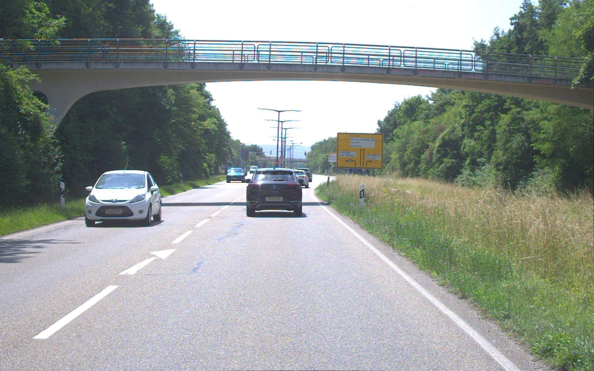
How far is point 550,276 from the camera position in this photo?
1523 cm

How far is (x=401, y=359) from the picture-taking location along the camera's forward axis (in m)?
8.60

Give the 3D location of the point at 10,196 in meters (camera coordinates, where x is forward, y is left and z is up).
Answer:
(35.29, 9.45, -0.47)

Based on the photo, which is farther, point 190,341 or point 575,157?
point 575,157

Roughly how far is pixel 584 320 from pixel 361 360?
2.55 m

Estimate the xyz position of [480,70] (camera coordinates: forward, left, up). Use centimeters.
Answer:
(4733, -830, 493)

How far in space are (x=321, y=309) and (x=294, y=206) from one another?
2089cm

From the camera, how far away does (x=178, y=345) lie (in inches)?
363

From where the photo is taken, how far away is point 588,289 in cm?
1371

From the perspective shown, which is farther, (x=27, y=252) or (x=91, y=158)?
(x=91, y=158)

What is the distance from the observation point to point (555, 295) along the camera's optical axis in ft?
40.1

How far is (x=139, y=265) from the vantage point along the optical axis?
16.5 metres

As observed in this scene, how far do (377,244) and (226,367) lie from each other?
41.9 feet

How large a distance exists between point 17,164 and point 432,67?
1960cm

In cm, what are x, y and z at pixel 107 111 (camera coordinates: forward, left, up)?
(6316, 1116, 417)

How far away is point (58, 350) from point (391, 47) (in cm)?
3883

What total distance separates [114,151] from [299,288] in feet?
157

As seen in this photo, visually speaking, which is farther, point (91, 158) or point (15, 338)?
point (91, 158)

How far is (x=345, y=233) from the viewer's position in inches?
948

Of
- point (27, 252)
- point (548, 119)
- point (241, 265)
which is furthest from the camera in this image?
point (548, 119)

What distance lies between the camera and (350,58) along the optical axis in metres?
46.5

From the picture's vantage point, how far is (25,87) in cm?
3971

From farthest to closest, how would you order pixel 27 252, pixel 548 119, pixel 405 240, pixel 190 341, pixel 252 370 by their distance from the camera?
pixel 548 119 → pixel 405 240 → pixel 27 252 → pixel 190 341 → pixel 252 370
